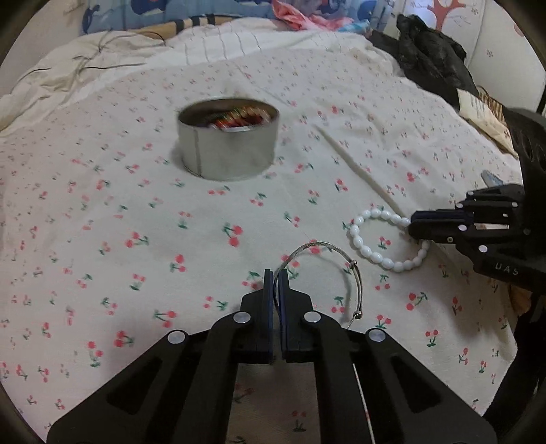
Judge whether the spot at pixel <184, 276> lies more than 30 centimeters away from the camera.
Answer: No
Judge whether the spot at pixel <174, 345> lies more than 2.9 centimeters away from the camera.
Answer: Yes
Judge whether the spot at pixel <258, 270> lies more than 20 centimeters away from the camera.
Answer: No
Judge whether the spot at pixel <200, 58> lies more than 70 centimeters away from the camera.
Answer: No
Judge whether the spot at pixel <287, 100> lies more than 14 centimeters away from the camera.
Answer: Yes
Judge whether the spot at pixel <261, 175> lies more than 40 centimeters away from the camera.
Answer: No
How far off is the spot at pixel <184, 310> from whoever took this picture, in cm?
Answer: 11.4
